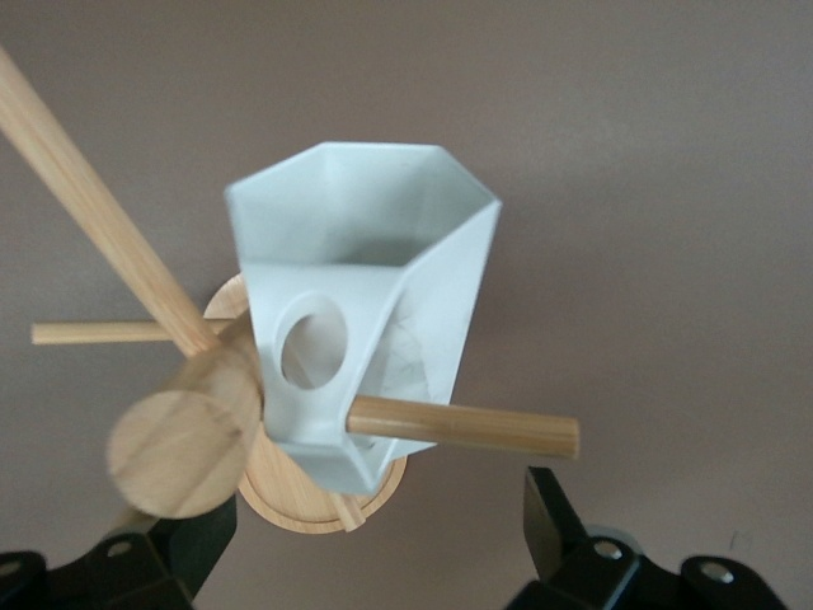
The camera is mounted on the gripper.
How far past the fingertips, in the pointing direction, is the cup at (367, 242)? 0.03 m
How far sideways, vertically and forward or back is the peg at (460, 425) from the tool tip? Right 0.02 m; up 0.04 m; back 0.05 m
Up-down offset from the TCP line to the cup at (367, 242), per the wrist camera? Up 0.09 m
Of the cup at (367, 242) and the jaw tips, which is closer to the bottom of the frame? The jaw tips
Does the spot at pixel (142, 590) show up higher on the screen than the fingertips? No
